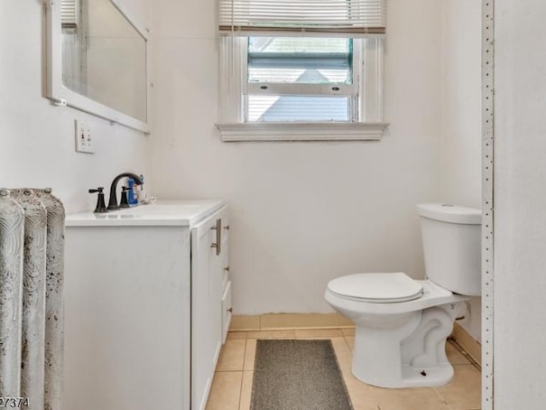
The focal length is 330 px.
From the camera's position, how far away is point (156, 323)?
1003mm

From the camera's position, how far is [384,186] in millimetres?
2036

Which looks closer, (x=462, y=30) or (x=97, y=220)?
(x=97, y=220)

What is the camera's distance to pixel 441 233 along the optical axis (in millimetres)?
1534

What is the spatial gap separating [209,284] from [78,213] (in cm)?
55

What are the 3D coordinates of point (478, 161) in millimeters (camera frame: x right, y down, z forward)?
(1038, -221, 1658)

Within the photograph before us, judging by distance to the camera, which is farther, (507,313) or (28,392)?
(507,313)

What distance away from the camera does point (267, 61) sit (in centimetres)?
204

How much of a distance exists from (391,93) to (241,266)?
4.65 ft

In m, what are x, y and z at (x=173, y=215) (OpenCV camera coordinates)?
(-0.33, 0.03, 1.08)

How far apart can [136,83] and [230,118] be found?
1.78 feet

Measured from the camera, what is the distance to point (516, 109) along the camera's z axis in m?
0.82

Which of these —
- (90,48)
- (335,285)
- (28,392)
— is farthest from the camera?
(335,285)

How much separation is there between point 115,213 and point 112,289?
30cm

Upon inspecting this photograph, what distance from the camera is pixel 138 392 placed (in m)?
1.00

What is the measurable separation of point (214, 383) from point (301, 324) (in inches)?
27.7

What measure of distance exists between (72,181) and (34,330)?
621 millimetres

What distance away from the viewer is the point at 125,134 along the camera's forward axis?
5.30 ft

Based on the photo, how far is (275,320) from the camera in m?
2.02

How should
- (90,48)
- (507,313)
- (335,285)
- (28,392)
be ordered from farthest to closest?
(335,285) → (90,48) → (507,313) → (28,392)

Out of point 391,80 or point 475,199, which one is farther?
point 391,80

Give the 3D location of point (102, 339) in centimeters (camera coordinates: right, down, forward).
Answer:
(-52, 41, 99)

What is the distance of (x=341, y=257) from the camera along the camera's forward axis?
2.03m
